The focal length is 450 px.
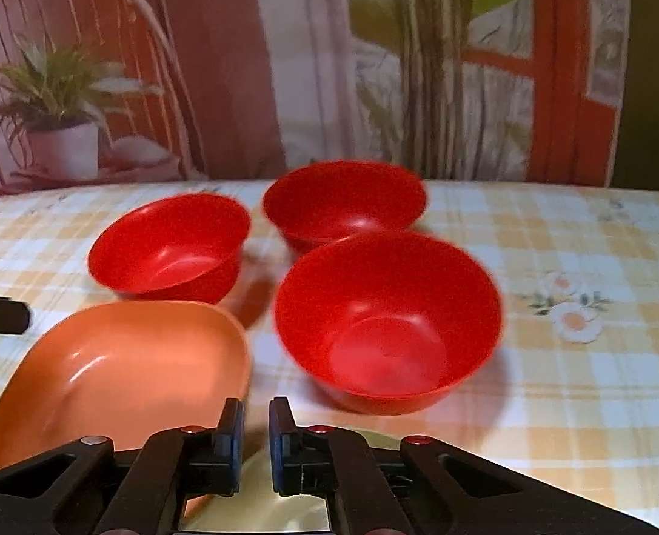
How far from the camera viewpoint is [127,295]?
0.258 m

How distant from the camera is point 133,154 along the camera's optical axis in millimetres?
567

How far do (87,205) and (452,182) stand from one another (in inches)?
15.85

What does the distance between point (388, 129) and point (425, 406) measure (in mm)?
352

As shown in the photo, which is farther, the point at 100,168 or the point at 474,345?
the point at 100,168

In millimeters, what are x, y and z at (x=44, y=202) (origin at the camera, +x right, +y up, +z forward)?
(-361, 91, 495)

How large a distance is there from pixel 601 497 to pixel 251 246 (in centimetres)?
30.4

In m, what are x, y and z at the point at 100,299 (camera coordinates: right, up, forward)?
(-0.183, -0.024, 0.331)

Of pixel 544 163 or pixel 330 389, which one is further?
pixel 544 163

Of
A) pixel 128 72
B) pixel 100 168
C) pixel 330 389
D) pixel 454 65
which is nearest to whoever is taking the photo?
pixel 330 389

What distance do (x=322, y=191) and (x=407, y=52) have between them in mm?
195

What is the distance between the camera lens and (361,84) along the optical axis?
1.507 feet

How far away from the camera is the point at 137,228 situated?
0.329 metres

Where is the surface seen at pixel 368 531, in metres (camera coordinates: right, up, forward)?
(0.007, -0.037, 0.056)

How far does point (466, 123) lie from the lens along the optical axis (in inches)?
17.94

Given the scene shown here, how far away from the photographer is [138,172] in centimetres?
58.5

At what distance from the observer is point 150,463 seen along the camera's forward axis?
73 millimetres

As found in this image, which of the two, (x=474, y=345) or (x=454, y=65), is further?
(x=454, y=65)

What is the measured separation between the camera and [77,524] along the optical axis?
0.183 ft

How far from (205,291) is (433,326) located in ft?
0.465

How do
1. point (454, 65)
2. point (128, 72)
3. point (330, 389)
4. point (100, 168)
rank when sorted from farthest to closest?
point (100, 168) → point (128, 72) → point (454, 65) → point (330, 389)

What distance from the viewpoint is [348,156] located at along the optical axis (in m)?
0.518

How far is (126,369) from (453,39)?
0.417m
